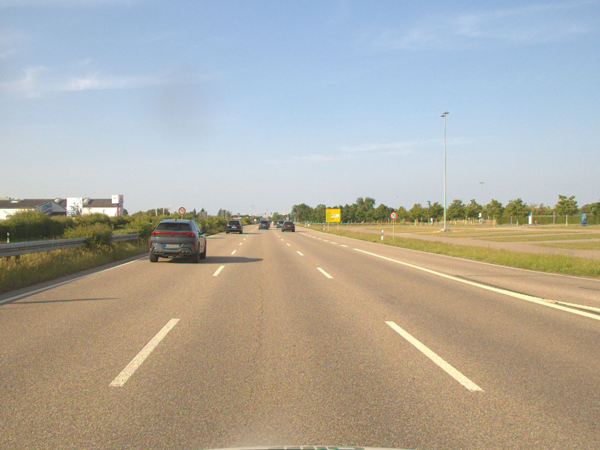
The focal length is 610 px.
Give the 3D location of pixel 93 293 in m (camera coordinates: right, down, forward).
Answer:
(-4.42, 1.39, 12.83)

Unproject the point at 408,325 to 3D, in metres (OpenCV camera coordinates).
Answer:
(1.65, 1.46, 9.28)

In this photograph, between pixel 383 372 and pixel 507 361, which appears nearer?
pixel 383 372

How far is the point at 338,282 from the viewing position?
16.0 m

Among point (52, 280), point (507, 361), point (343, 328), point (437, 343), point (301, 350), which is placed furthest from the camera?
point (52, 280)

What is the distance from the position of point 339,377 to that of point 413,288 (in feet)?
29.9

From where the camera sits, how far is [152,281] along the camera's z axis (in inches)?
611

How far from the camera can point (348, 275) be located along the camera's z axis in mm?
18579

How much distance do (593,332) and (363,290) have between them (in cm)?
615

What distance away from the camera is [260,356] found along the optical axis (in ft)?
23.1

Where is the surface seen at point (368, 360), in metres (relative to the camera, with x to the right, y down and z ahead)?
(0.76, 1.45, 6.79)

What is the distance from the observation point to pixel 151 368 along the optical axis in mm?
6283

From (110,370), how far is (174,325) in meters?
2.82

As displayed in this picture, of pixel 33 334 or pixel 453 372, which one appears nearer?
pixel 453 372

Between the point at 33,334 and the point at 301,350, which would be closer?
the point at 301,350

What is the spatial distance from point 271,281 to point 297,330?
7259 mm

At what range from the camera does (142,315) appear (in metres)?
9.96

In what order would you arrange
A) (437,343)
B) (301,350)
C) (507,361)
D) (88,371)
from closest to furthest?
(88,371) → (507,361) → (301,350) → (437,343)

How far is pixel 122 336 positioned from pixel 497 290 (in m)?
9.79

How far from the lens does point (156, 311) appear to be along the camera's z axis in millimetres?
10523

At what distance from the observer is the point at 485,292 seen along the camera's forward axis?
46.7 feet

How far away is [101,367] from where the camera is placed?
6.37m

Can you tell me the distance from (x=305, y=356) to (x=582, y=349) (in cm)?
353
